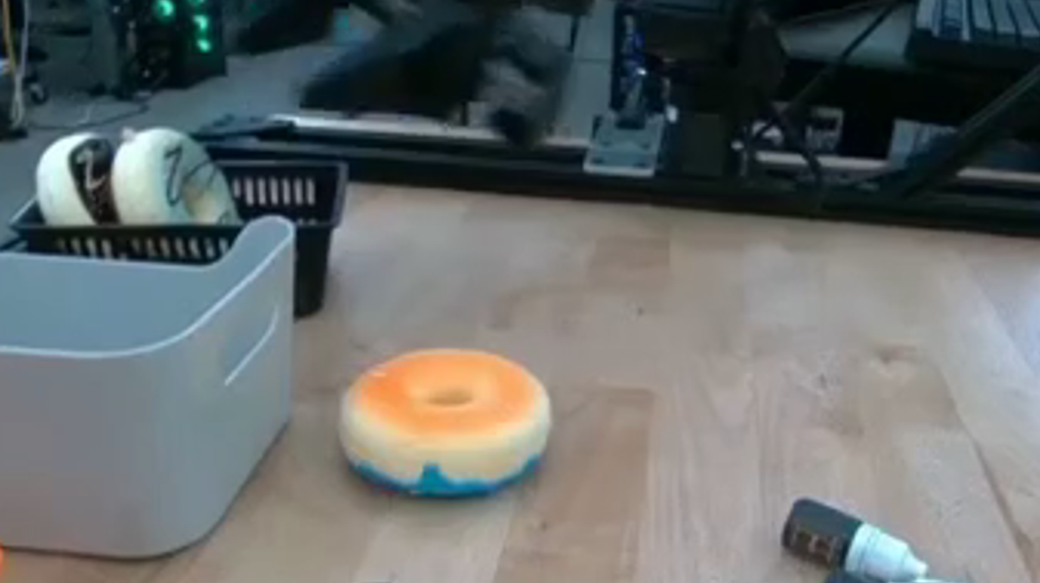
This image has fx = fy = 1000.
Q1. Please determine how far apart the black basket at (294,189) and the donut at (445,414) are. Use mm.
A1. I'd say 278 mm.

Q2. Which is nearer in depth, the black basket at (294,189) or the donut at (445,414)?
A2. The donut is closest.

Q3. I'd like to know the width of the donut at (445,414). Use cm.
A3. Best guess: 8.0 cm.

